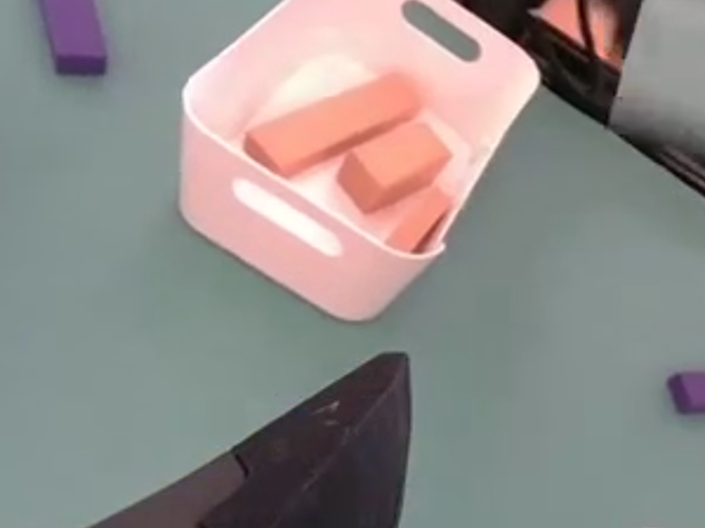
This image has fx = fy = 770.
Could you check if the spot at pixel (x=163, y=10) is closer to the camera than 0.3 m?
Nope.
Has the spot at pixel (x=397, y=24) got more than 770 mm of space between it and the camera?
Nope.
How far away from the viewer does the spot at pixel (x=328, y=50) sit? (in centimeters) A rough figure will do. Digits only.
50
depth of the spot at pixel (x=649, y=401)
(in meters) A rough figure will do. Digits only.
0.45
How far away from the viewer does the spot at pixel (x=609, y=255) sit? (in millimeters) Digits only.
504
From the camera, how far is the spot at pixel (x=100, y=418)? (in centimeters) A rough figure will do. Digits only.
35
